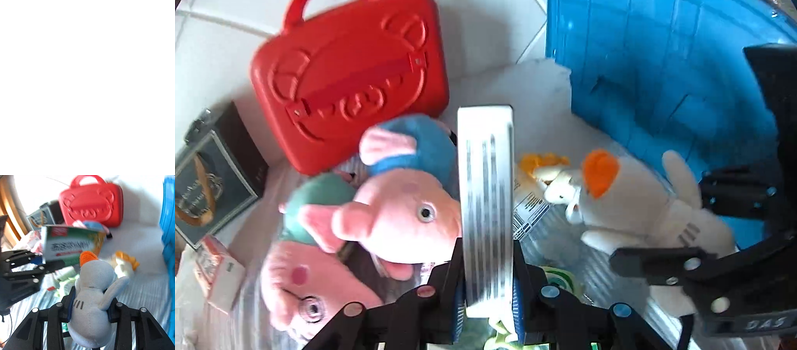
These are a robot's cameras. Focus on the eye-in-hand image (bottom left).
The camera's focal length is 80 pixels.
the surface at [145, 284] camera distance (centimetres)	18
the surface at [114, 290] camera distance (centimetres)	8
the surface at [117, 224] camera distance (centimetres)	34
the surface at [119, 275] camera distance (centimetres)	17
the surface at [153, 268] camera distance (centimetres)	21
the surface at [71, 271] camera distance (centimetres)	23
